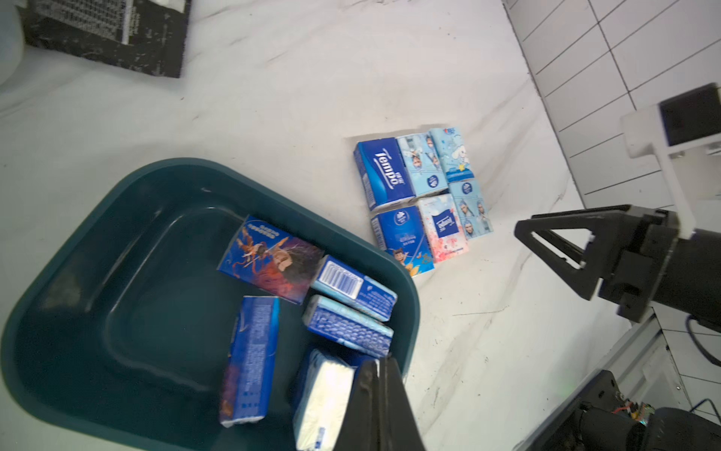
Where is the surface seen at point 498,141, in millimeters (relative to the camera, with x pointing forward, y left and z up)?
(412, -203, 129)

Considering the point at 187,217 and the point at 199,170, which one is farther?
the point at 187,217

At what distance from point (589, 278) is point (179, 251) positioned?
0.327 m

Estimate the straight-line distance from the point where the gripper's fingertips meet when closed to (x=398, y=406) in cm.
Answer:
2.7

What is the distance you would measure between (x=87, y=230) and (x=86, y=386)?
8.6 centimetres

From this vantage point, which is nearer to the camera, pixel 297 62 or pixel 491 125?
pixel 297 62

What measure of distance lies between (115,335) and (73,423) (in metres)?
0.071

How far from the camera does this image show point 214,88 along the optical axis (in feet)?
0.839

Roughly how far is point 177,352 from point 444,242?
0.269 meters

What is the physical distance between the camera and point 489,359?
32.4 centimetres

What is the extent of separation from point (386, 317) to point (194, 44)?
31.4 cm

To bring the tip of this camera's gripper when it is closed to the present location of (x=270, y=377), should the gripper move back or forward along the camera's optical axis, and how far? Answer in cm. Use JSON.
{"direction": "forward", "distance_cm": 9.4}

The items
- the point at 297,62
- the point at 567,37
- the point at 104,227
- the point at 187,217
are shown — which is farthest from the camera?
the point at 567,37

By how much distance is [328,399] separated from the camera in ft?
0.562

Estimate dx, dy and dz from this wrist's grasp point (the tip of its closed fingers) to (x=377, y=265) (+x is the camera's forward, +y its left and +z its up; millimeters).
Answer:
(138, -4, 16)

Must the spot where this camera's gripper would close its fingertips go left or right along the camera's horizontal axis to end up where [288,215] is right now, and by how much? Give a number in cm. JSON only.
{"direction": "left", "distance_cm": 6.9}

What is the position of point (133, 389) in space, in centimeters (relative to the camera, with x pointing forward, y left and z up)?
(17.2, 16.3, -10.4)

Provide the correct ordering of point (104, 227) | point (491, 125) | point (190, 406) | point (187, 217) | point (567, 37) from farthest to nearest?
point (567, 37), point (491, 125), point (187, 217), point (190, 406), point (104, 227)

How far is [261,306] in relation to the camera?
0.643 ft

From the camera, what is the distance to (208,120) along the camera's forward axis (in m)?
0.248

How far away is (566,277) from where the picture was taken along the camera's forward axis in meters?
0.204

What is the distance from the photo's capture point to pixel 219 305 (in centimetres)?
22.0

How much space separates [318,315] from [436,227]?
0.548 ft

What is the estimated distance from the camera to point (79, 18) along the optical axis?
21.1 centimetres

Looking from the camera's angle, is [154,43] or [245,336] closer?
[245,336]

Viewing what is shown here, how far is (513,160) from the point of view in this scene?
1.373 ft

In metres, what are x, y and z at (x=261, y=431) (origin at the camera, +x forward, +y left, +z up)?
(0.196, 0.087, -0.149)
